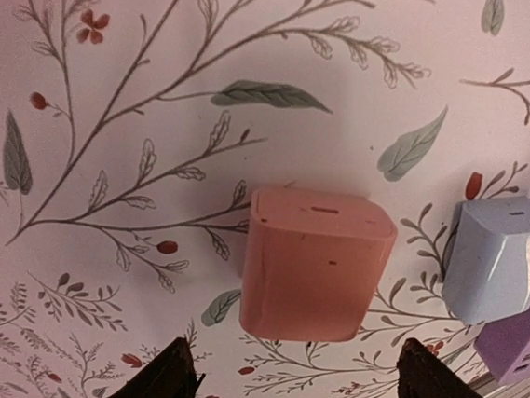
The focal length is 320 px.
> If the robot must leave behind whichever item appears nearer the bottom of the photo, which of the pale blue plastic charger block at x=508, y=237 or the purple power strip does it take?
The pale blue plastic charger block.
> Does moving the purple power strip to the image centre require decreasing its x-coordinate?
Yes.
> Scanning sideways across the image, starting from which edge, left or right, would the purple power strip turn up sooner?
Right.
